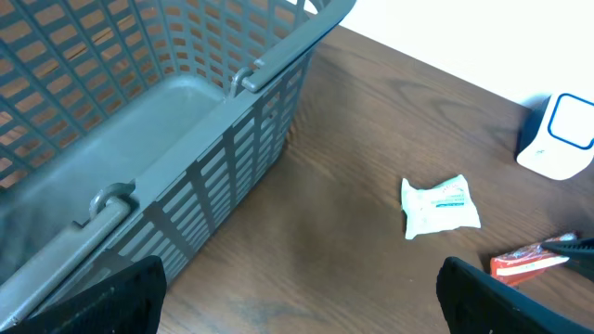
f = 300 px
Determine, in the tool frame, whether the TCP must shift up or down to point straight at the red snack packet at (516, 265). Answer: down
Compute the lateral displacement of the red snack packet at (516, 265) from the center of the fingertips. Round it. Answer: right 29 cm
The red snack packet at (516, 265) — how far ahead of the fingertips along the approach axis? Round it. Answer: about 23 cm
